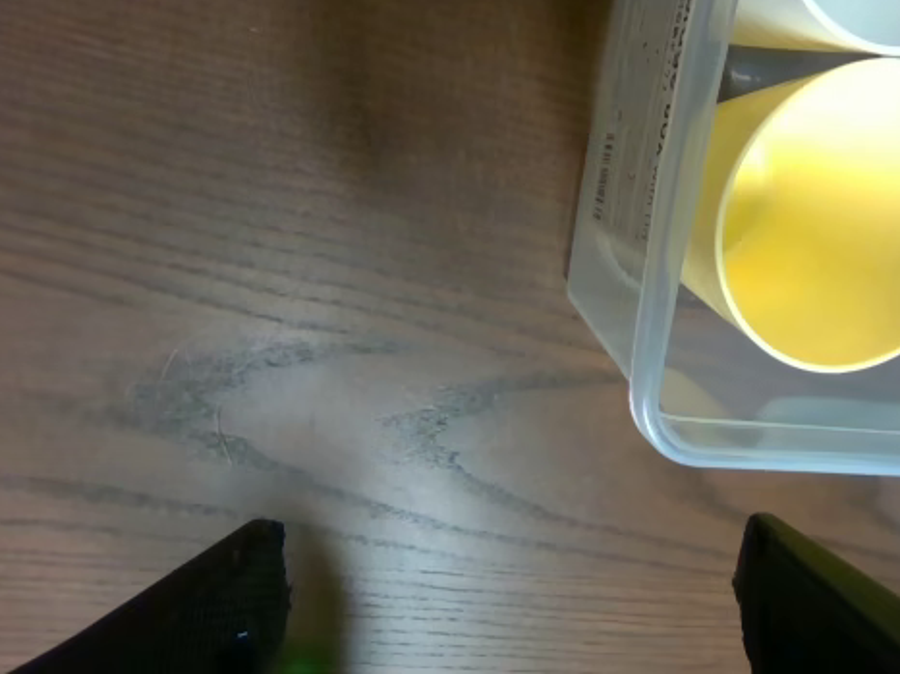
Tell me if the white cup at <883, 16> is further right than the fingers.
yes

Determine the axial distance between the fingertips and the white cup at <883, 16>. A rough figure will do. Don't use digits.
eighty-six millimetres

wrist view, fingers at the white cup at <883, 16>, up or down?
up

